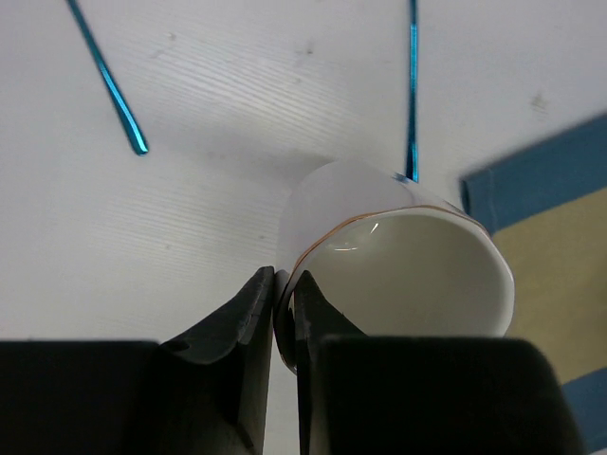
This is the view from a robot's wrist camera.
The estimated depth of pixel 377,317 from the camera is 7.4 inches.
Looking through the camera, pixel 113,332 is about 12.2 inches away.
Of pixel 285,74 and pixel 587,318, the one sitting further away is pixel 587,318.
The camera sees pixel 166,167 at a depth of 10.9 inches.
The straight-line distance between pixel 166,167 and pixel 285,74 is 4.4 inches.
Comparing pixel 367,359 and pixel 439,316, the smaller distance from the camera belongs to pixel 367,359.
